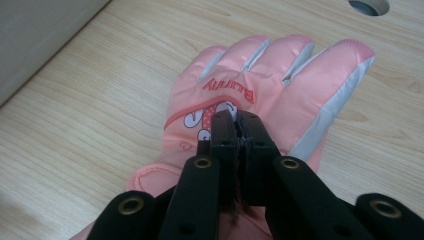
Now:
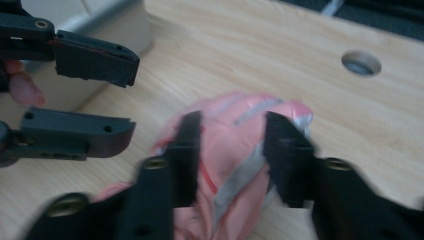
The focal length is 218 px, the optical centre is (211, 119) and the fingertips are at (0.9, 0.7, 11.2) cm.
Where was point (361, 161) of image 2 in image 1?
[382, 107]
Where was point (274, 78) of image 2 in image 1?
[279, 22]
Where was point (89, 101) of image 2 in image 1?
[48, 62]
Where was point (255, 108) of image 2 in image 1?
[302, 56]
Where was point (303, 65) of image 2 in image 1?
[308, 7]
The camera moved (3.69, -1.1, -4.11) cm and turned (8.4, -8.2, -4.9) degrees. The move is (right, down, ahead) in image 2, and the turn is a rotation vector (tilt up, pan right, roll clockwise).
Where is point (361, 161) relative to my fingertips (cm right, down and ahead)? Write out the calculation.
Same point in image 1: (382, 107)
Lens distortion: small
Corrected for the turn = (382, 107) rotated by (-8.4, 8.2, 4.9) degrees = (440, 158)
Parallax in x = 440 - 361 = 79 px
Pixels from centre = 440 - 211 = 229 px
Depth = (focal length × move right - pixels from centre × move ahead) / parallax = (218 × 3.69 - 229 × (-4.11)) / 79 = (804.42 - (-941.19)) / 79 = 1745.61 / 79 = 22.1 cm
Right of the camera ≈ 15.4 cm
Down from the camera ≈ 4.3 cm
From the fingertips = (right, down, depth) - fingertips = (15.4, 4.3, 22.1) - (0.9, 0.7, 11.2) = (14.5, 3.6, 10.9) cm
Would closing now pinch that exact spot? no
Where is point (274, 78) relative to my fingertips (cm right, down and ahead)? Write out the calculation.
Same point in image 1: (279, 22)
Lens distortion: small
Corrected for the turn = (279, 22) rotated by (-8.4, 8.2, 4.9) degrees = (317, 61)
Parallax in x = 317 - 274 = 43 px
Pixels from centre = 317 - 211 = 106 px
Depth = (focal length × move right - pixels from centre × move ahead) / parallax = (218 × 3.69 - 106 × (-4.11)) / 43 = (804.42 - (-435.66)) / 43 = 1240.08 / 43 = 28.8 cm
Right of the camera = (x - centre x) × depth / focal length = (274 - 211) × 28.8 / 218 = 8.3 cm
Down from the camera = (y - centre y) × depth / focal length = (78 - 119) × 28.8 / 218 = -5.4 cm
From the fingertips = (right, down, depth) - fingertips = (8.3, -5.4, 28.8) - (0.9, 0.7, 11.2) = (7.4, -6.1, 17.6) cm
Would closing now pinch that exact spot? no
